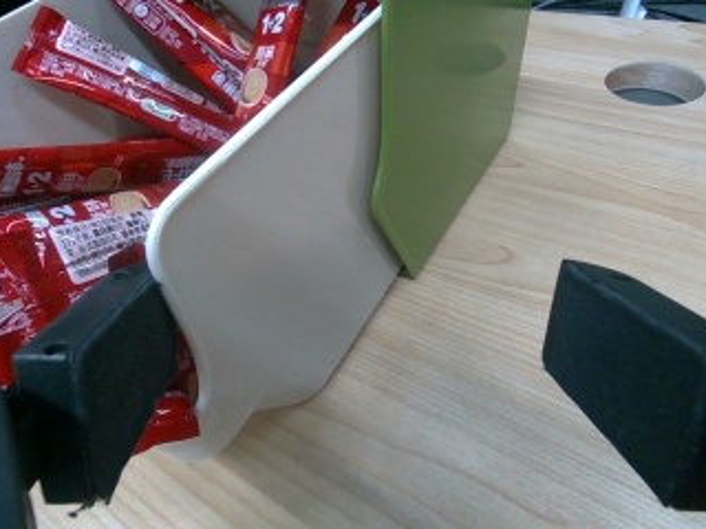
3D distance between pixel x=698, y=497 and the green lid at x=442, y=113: 5.6 inches
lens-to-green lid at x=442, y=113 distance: 7.2 inches
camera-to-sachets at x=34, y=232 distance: 5.1 inches
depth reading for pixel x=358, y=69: 5.2 inches
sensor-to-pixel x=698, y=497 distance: 2.8 inches
